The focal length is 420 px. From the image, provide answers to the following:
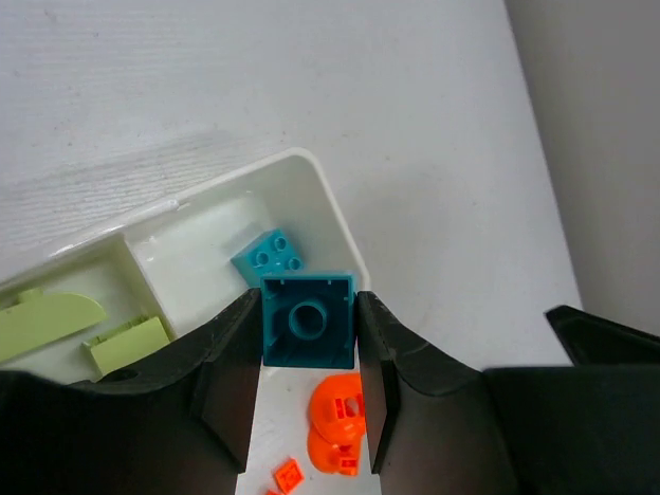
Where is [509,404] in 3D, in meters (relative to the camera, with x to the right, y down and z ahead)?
(0.016, 0.014, 0.035)

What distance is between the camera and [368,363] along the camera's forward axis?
0.368ft

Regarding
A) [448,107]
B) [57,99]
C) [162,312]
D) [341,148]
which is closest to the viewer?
[162,312]

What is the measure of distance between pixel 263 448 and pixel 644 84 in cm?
55.0

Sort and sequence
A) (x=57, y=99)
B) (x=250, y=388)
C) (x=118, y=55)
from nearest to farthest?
(x=250, y=388) < (x=57, y=99) < (x=118, y=55)

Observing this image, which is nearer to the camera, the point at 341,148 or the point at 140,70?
the point at 140,70

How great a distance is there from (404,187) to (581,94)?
32.3cm

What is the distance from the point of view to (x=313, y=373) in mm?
289

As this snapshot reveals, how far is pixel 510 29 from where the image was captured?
0.521 metres

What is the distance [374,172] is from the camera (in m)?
0.346

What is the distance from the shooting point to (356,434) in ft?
0.922

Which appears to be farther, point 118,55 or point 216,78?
point 216,78

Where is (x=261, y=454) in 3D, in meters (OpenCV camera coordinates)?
(-0.043, 0.131, 0.259)

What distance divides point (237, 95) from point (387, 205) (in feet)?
0.484

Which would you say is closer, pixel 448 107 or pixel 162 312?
pixel 162 312

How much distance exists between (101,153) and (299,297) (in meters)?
0.158

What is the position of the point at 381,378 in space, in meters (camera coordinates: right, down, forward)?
(0.011, 0.028, 0.087)

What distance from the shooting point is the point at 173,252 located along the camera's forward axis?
0.240m

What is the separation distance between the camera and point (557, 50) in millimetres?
521

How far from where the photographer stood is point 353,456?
11.11 inches

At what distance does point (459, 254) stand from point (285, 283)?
29.8cm

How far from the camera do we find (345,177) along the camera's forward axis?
0.326 m

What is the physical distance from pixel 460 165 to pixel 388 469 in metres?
0.381
